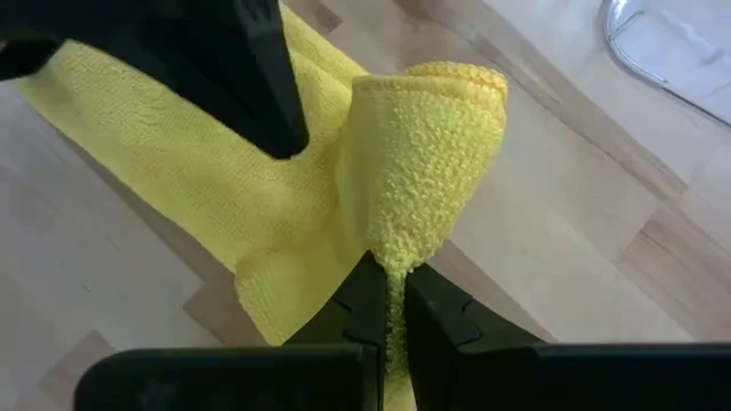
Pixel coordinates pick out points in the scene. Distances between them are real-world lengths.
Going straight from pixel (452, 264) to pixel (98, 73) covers 166mm.
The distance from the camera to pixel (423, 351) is 74mm.
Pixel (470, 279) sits 165mm from the camera.
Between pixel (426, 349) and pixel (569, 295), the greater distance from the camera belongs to pixel (569, 295).
